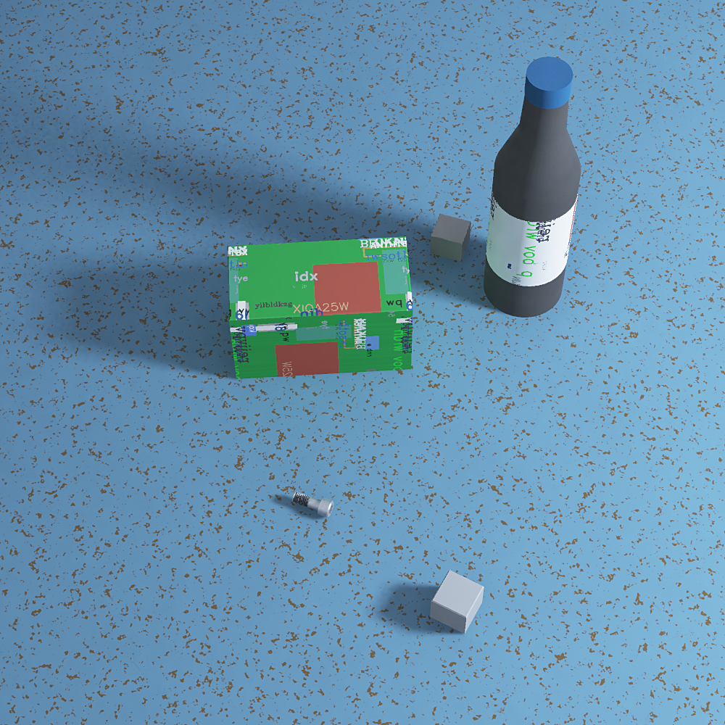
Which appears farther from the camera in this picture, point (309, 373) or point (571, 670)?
point (309, 373)

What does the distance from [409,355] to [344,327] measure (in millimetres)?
62

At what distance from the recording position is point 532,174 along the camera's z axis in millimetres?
1112

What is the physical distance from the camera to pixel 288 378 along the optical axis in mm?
1210

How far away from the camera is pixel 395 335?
1175 mm

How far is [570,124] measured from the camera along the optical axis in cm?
134.4

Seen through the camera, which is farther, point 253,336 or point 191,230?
point 191,230

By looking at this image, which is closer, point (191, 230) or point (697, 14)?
point (191, 230)

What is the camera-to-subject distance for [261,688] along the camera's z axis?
1.077m

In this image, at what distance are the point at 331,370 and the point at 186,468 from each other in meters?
0.129

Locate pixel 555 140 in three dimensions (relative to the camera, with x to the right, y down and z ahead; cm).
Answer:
(12.8, -14.7, 109.5)

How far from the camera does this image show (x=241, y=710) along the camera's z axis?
1.069 metres

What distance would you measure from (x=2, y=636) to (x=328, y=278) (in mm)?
331

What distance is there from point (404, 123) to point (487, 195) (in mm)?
99

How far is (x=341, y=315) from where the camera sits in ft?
3.771

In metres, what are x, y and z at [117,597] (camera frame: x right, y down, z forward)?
(-0.166, 0.159, 1.114)

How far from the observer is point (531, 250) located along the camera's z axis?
1169mm
